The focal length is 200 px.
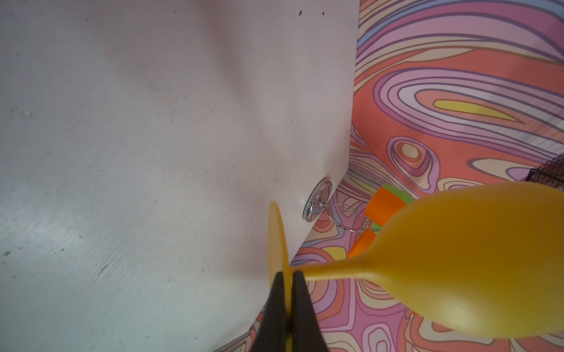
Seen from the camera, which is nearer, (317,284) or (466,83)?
(466,83)

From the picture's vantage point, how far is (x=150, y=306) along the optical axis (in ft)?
0.834

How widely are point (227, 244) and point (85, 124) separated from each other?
10.10 inches

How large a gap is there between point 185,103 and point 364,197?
0.835 m

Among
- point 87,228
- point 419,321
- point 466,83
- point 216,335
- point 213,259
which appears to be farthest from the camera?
point 419,321

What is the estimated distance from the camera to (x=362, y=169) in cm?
85.8

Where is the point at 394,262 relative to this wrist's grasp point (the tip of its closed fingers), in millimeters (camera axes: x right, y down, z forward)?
(60, -6, 11)

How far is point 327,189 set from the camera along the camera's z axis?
25.61 inches

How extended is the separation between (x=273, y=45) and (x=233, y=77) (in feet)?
0.211

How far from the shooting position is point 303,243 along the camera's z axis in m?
0.847

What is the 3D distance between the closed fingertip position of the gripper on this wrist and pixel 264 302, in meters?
0.719

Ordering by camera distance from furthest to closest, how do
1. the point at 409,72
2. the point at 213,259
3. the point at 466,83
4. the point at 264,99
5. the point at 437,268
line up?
1. the point at 409,72
2. the point at 466,83
3. the point at 213,259
4. the point at 264,99
5. the point at 437,268

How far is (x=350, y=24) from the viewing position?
34.5 cm

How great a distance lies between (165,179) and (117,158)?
0.045m

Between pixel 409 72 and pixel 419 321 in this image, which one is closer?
pixel 409 72

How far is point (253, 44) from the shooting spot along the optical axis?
20.6cm

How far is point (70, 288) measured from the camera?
0.551 feet

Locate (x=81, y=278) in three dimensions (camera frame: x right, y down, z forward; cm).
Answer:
(-17.7, 8.7, 17.2)

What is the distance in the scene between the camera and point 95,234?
0.165 meters

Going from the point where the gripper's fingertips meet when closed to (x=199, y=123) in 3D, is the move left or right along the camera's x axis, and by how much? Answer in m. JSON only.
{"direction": "left", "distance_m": 0.083}

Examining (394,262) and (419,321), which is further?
(419,321)

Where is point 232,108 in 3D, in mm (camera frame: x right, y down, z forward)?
(-58, -67, 221)

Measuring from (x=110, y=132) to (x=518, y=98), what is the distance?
0.592m

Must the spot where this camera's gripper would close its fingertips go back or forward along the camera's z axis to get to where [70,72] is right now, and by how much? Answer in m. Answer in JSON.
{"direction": "forward", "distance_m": 0.022}

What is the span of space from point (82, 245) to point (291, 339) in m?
0.192

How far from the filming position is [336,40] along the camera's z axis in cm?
33.0

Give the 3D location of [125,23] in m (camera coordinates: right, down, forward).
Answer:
(-0.101, -0.089, 0.125)
